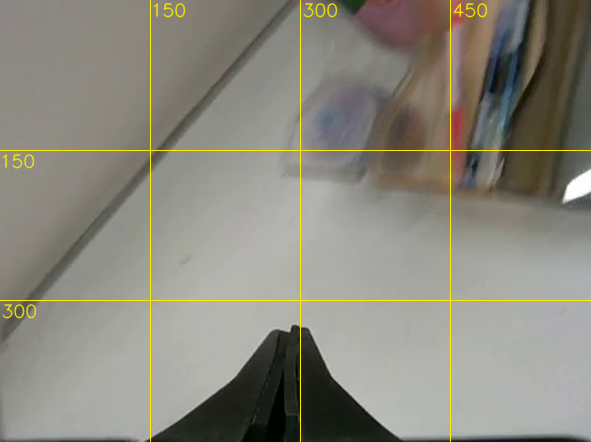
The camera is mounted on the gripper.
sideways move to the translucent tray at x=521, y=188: 128 mm to the right
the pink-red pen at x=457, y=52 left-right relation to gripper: Right
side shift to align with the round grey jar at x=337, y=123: 23 mm to the right
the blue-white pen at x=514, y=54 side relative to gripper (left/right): Right
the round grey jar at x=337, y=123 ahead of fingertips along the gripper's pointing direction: 219 mm
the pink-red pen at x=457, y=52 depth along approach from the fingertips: 234 mm
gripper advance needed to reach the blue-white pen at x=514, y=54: 226 mm
